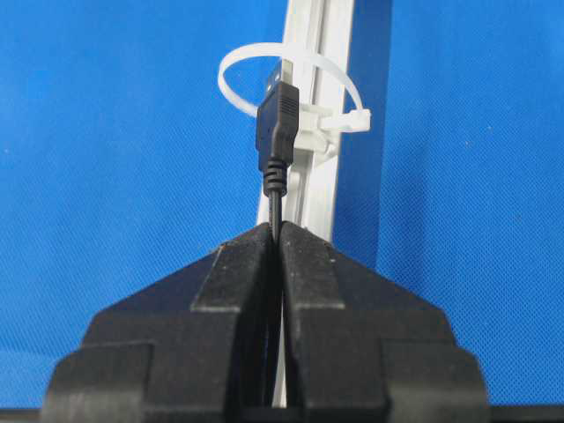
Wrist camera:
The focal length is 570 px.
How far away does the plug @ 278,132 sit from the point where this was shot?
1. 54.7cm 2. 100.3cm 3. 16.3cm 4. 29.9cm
3
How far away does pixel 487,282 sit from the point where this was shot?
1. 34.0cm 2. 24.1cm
2
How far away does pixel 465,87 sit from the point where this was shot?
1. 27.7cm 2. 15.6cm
1
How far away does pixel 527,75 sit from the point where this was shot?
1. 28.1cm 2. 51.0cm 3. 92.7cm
1
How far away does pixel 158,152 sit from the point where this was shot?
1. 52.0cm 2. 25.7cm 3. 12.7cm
2
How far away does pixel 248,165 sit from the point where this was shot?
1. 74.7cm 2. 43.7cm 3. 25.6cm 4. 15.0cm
3
